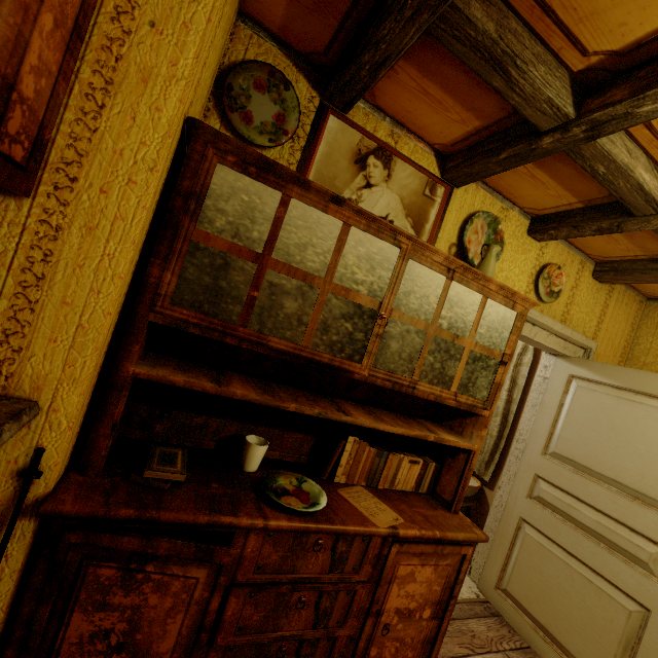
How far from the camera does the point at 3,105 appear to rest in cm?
67

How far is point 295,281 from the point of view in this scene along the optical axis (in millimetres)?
1264

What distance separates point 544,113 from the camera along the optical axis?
52.8 inches

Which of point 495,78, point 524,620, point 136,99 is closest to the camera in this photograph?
point 136,99

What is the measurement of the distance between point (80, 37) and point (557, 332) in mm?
3058

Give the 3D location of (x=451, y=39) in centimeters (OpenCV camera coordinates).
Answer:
(44, -103, 117)

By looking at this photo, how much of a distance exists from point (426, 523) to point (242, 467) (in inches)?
36.5

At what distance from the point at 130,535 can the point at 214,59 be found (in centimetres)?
171

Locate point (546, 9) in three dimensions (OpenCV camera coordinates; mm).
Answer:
(717, -1053, 1085)

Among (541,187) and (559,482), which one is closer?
(541,187)

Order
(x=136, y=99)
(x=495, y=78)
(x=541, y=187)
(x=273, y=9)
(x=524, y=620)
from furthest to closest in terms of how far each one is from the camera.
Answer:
(x=524, y=620) > (x=541, y=187) > (x=273, y=9) > (x=495, y=78) > (x=136, y=99)

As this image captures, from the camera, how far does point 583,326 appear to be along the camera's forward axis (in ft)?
9.04

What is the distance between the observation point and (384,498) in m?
1.71

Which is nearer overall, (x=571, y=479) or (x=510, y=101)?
(x=510, y=101)

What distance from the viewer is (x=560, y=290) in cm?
254

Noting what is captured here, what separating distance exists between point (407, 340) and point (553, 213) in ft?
5.17

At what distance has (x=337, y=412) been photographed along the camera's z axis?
1.47 m

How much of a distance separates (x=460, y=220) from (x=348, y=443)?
1553 millimetres

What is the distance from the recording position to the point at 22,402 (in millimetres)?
908

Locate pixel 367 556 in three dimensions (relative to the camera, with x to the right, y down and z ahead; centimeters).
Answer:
(17, 100, 144)

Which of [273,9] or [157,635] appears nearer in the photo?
[157,635]

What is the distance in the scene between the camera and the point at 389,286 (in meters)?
1.38

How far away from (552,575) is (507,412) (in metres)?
1.71
